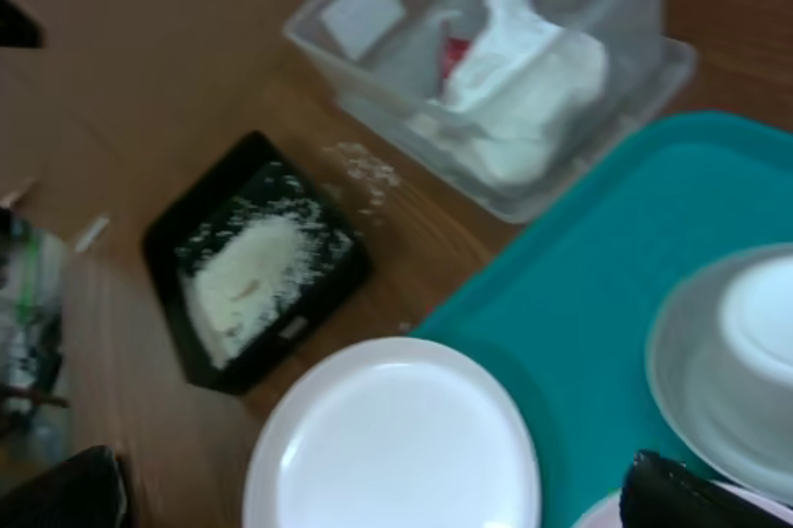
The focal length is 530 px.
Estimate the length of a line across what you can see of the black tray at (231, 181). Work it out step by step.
Actual size: about 19.7 cm
Edge pixels: (172, 334), (319, 195)
Apparent size = sqrt((319 - 172)^2 + (334 - 195)^2) = 202 px
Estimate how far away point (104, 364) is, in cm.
56.9
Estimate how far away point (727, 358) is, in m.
0.210
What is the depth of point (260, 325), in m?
0.473
